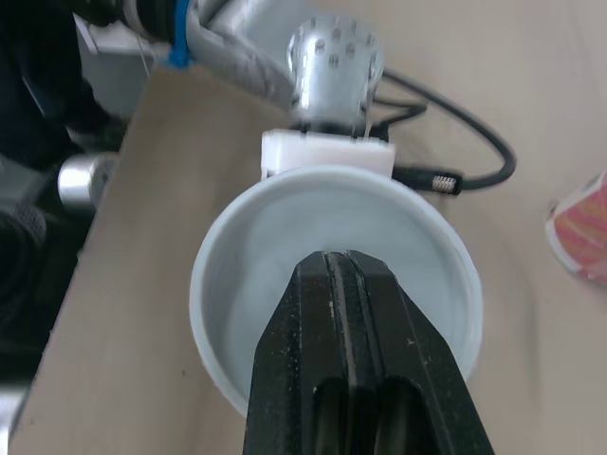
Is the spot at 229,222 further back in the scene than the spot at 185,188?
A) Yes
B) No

B

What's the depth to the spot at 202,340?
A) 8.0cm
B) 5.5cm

A

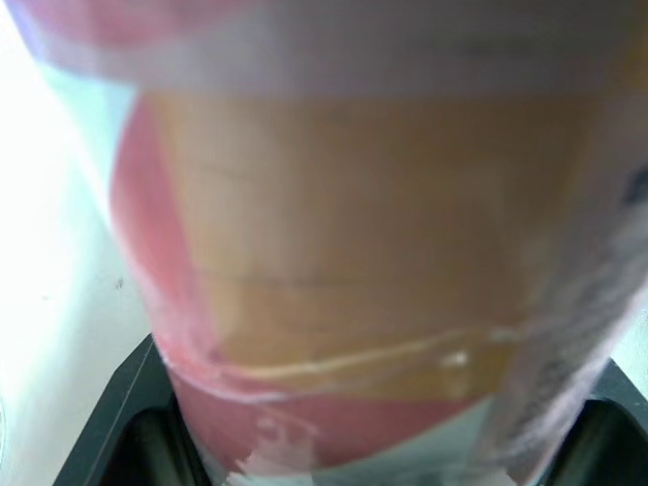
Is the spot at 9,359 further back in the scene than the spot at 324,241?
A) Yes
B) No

A

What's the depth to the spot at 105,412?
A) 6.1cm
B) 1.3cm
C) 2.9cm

A

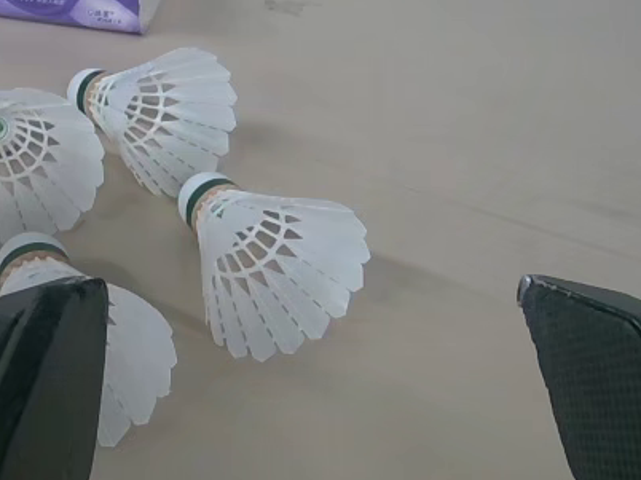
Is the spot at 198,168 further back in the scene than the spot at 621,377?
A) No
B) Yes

B

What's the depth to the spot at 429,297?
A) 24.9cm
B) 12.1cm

A

